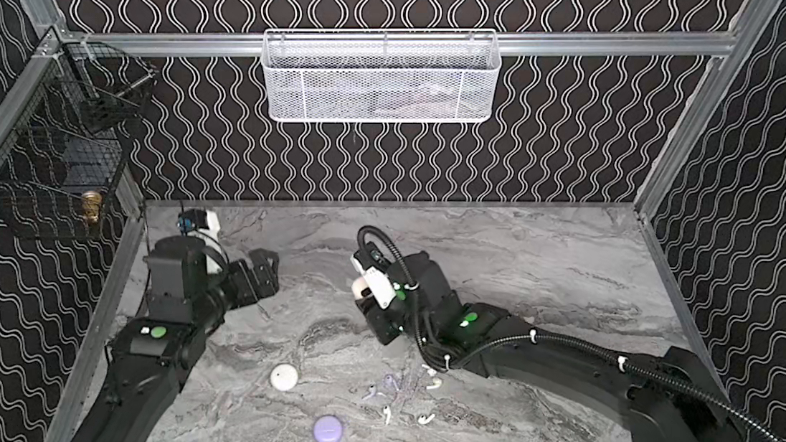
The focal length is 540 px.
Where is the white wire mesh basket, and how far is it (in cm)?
(428, 82), 96.3 cm
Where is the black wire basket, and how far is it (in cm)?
(57, 157), 94.3 cm
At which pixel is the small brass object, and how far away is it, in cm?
(92, 199), 83.4 cm
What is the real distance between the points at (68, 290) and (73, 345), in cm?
10.8
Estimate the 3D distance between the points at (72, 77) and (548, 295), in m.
0.985
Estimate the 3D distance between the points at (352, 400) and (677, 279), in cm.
75.9
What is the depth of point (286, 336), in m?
1.016
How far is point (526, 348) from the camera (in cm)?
58.3
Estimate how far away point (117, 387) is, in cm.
51.8
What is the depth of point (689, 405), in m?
0.520
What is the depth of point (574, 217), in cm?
120.8
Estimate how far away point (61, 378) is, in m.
0.984
